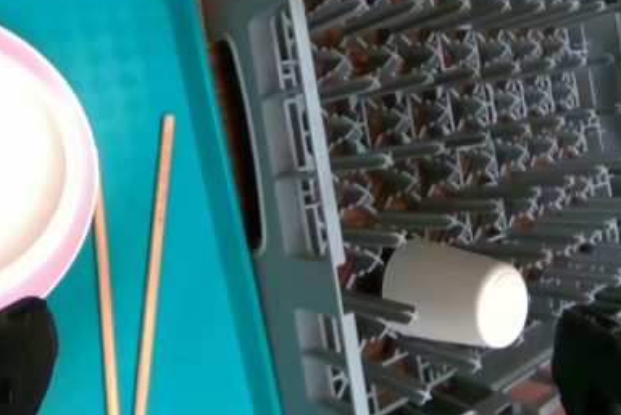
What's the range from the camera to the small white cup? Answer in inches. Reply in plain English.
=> Its depth is about 13.9 inches.
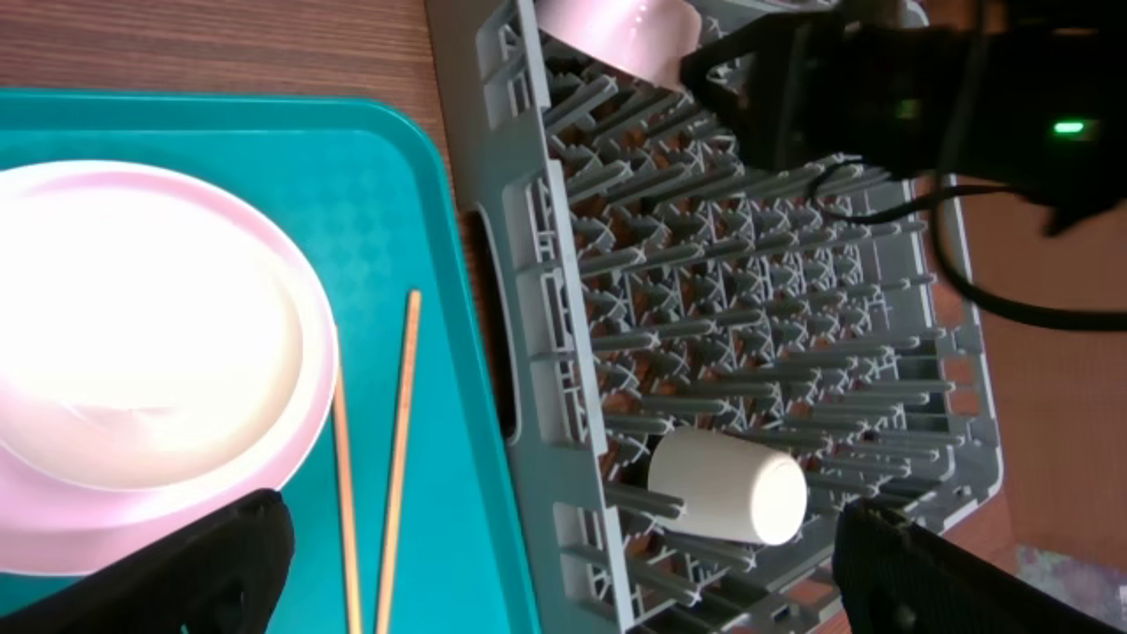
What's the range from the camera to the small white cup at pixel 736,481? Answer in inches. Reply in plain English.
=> Its depth is about 14.0 inches.
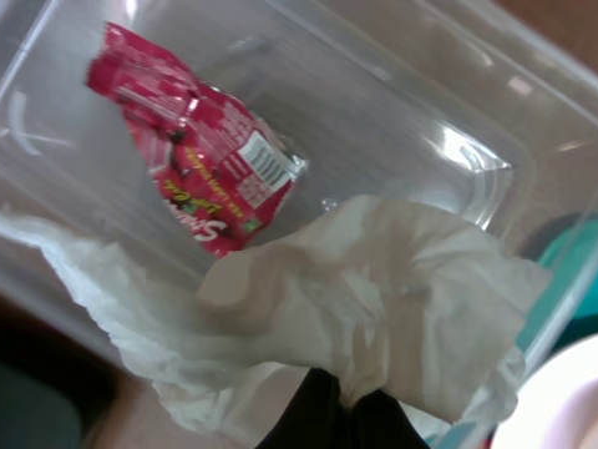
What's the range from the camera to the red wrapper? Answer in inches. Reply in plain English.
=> Its depth is about 8.7 inches.
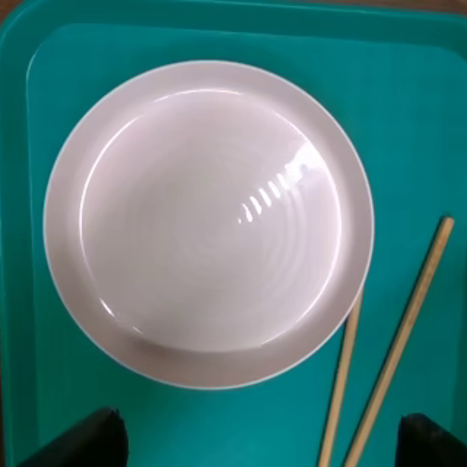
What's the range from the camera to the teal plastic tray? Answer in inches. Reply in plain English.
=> Its depth is about 11.3 inches.
